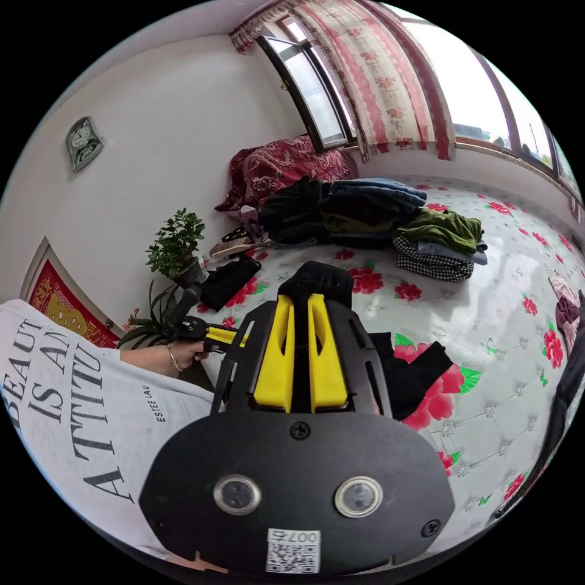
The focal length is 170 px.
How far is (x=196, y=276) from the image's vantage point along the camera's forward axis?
0.786m

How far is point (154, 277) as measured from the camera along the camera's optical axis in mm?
905

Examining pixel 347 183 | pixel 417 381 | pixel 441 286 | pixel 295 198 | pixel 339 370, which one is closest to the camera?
pixel 339 370

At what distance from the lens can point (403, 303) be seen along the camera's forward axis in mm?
377

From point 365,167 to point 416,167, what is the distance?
1.442 ft

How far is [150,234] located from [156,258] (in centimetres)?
44.8

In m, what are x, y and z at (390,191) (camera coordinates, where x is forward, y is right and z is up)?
(0.376, 0.269, 0.296)

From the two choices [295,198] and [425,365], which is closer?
[425,365]

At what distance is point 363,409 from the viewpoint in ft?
0.170

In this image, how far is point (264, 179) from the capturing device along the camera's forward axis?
898mm

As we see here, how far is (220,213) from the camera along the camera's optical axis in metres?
1.104

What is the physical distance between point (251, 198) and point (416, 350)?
115.4cm

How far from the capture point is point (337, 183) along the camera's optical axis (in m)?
0.464

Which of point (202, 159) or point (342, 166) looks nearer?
point (202, 159)

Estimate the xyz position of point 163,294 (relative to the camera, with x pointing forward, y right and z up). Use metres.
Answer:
(0.857, -0.782, 0.024)

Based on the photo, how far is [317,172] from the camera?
1015 mm

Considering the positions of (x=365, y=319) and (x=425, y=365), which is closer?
(x=425, y=365)

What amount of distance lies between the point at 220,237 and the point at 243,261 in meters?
0.579

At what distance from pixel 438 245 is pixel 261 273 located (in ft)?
2.063

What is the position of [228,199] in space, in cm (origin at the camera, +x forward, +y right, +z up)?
(106.4, -46.6, 70.7)

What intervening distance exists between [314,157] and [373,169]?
20.97 inches

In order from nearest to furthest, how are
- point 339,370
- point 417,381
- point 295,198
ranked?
point 339,370 < point 417,381 < point 295,198

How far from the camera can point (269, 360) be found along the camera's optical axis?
0.073 m
